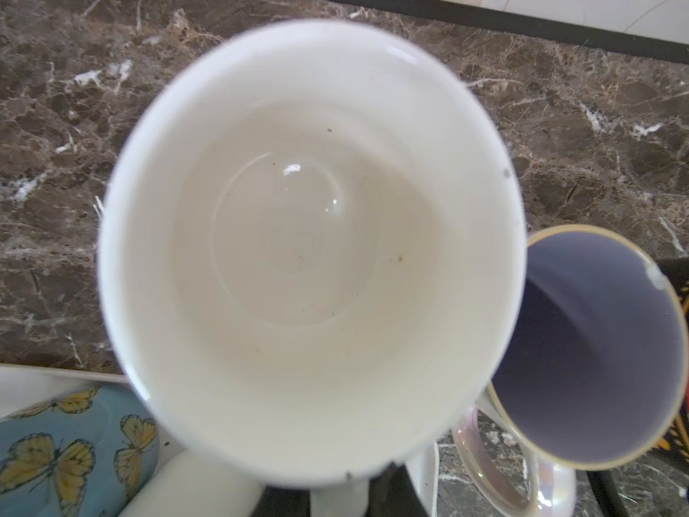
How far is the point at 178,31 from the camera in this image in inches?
8.95

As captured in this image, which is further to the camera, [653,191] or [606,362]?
[653,191]

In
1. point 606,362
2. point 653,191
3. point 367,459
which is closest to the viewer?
point 367,459

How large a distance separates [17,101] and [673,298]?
0.411m

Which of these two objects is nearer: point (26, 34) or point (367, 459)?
point (367, 459)

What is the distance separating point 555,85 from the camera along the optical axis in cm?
25.1

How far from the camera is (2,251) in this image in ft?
0.672

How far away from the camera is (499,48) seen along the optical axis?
0.249 meters

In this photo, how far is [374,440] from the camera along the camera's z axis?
6.2cm

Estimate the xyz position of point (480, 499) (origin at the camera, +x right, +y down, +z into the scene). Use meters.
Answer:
(0.102, 0.169, 0.219)

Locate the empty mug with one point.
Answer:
(311, 250)

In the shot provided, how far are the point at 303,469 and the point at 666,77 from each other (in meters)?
0.405

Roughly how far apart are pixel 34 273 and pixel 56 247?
23mm

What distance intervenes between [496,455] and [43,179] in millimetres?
394

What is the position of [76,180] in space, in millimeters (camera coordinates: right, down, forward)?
(-202, -55, 213)

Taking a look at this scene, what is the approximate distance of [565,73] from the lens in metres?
0.252

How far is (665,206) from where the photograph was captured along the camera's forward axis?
0.820 ft

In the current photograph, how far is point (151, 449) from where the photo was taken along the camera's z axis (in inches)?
7.47
